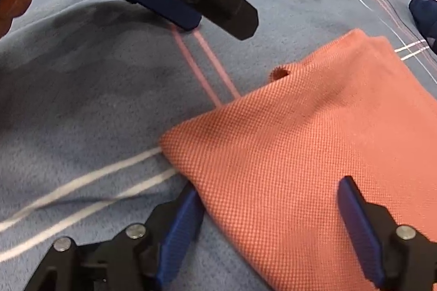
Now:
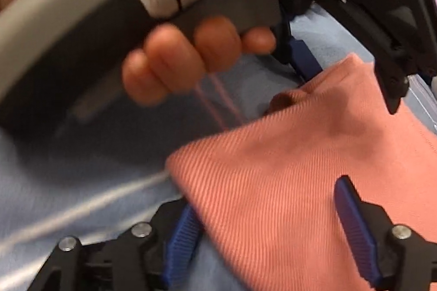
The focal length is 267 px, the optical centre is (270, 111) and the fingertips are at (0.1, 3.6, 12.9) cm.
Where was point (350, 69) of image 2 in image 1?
[353, 45]
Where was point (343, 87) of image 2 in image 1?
[346, 62]
